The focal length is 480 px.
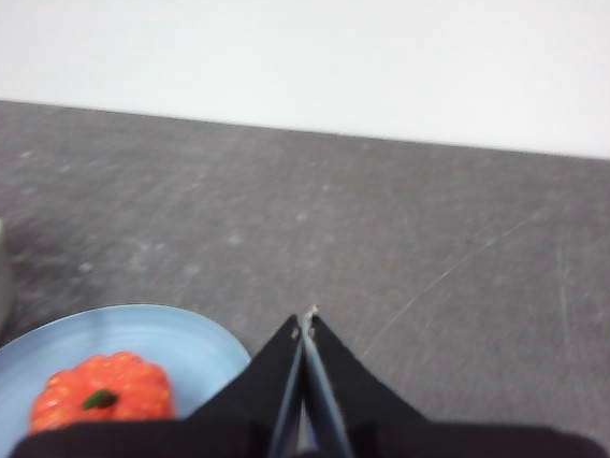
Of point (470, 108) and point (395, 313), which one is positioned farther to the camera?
point (470, 108)

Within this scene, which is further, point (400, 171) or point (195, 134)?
point (195, 134)

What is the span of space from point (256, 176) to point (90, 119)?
0.337m

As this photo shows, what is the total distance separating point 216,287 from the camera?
0.445 m

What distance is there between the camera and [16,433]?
1.008 ft

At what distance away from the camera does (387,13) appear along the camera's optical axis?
689 mm

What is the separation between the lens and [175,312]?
1.245 ft

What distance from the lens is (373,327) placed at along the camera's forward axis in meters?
0.407

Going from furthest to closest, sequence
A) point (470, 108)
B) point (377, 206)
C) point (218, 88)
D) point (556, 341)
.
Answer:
point (218, 88) > point (470, 108) > point (377, 206) > point (556, 341)

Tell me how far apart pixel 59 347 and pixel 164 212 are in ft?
0.734

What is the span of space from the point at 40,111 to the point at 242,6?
0.385 meters

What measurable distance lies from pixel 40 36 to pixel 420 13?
1.974 ft

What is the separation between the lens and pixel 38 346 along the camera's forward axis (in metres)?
0.351

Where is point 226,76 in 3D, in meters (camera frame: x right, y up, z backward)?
(-0.126, 0.243, -0.776)

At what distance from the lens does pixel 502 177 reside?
0.663 m

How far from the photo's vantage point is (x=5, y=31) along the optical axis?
79.7cm

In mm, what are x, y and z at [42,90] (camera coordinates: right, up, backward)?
(-453, 238, -841)

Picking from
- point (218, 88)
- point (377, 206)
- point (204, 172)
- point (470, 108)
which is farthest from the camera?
point (218, 88)

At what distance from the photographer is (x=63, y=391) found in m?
0.269

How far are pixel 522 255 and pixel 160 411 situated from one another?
0.392 m

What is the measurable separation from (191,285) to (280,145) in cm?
34.5

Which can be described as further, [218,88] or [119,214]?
[218,88]

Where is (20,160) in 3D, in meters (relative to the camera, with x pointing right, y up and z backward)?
(-0.381, 0.092, -0.653)
